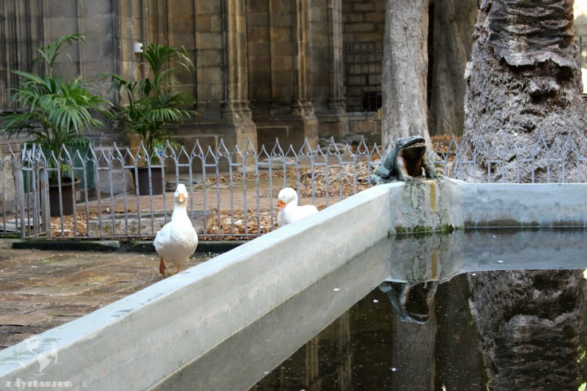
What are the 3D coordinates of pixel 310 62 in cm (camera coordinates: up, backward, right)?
(320, -2297, 41)

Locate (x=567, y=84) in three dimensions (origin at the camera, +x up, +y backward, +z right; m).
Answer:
(1.28, -10.99, 3.16)

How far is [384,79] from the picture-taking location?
15.7m

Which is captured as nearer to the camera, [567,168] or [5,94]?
[567,168]

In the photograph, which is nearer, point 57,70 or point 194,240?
point 194,240

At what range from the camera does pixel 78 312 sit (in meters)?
6.36

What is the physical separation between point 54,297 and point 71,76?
7677 millimetres

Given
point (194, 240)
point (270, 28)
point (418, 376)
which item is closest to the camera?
point (418, 376)

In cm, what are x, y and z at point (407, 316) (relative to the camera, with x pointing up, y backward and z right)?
(-81, -637, 76)

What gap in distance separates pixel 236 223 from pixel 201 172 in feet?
23.1

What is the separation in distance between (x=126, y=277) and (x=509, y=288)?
9.95 ft

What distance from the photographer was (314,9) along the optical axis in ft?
76.3

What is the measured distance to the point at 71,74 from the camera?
46.0 feet

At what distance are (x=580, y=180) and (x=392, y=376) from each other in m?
5.93

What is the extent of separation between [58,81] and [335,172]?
558 centimetres

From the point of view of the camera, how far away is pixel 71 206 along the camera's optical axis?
11445mm

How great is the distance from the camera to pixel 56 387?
3738 mm

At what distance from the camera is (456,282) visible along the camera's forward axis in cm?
743

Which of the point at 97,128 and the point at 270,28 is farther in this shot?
the point at 270,28

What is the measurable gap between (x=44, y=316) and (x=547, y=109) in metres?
6.70

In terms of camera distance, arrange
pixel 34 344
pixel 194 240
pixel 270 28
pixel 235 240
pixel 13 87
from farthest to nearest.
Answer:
pixel 270 28
pixel 13 87
pixel 235 240
pixel 194 240
pixel 34 344

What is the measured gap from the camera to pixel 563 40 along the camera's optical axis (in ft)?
35.7

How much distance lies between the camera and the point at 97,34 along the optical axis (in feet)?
45.8
